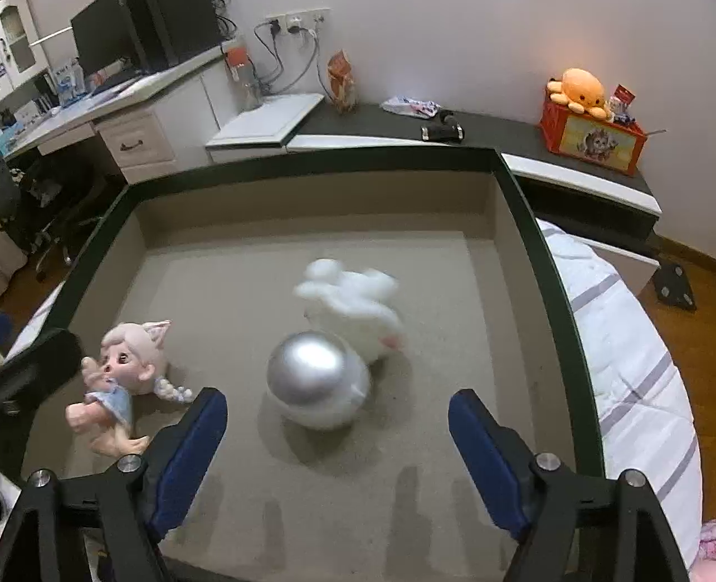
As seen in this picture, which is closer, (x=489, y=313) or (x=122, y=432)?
(x=122, y=432)

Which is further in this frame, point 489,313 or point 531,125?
point 531,125

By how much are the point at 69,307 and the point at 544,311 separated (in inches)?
10.79

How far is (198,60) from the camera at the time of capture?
85.6 cm

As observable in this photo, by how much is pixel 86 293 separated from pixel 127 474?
7.25 inches

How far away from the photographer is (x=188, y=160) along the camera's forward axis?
961mm

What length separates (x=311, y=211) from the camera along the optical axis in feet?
0.79

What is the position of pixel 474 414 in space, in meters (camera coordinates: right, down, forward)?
(0.034, 0.035, 0.091)

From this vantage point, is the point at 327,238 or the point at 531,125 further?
the point at 531,125

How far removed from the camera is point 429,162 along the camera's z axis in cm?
21.2

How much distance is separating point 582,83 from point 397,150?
0.93 meters

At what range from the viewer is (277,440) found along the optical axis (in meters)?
0.15

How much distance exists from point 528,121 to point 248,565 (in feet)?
4.38

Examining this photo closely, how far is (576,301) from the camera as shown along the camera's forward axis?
0.595 feet

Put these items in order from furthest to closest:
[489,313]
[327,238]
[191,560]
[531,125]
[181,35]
1. [531,125]
2. [181,35]
3. [327,238]
4. [489,313]
5. [191,560]

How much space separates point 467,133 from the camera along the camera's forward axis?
94.7 cm

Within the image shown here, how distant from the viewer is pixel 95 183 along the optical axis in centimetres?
149.1

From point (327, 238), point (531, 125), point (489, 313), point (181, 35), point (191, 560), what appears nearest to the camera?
point (191, 560)

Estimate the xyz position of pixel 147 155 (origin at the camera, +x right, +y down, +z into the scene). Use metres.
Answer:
(-0.663, -0.444, 0.891)

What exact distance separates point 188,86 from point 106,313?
1011mm

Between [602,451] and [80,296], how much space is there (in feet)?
0.95

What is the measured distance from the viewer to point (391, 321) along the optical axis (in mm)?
150

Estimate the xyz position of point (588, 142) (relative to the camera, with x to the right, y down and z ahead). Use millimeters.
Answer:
(702, -453, 798)
